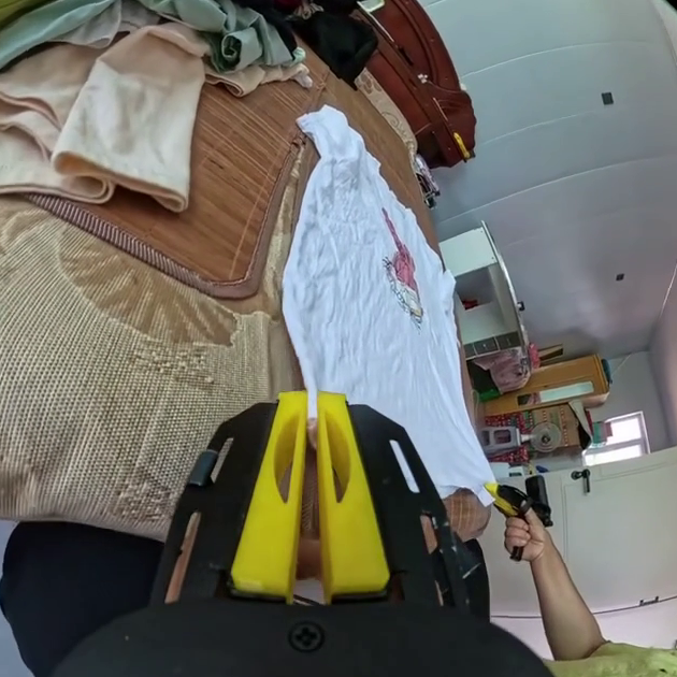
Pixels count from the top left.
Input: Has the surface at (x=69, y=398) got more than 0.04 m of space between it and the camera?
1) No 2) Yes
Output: 2) Yes
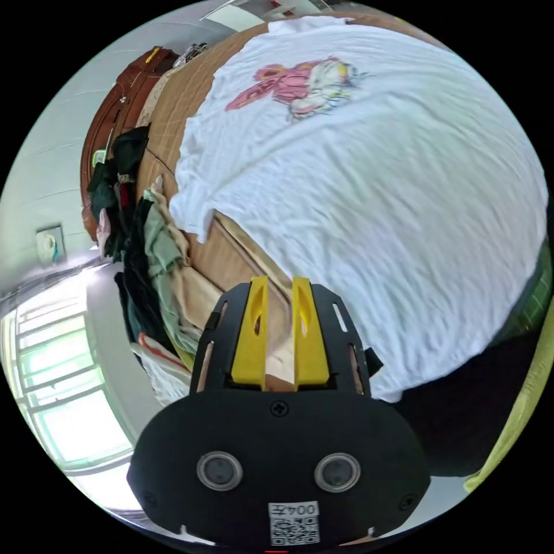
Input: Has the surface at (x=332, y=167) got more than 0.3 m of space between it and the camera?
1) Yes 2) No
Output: 2) No
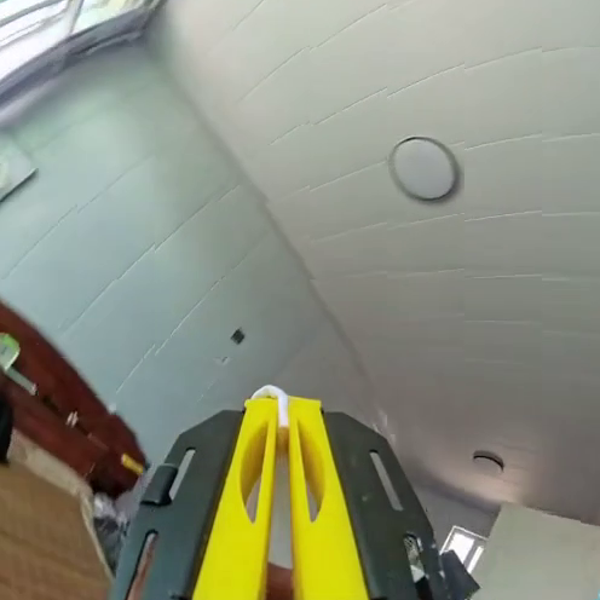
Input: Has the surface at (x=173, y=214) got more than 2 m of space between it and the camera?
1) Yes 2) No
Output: 1) Yes
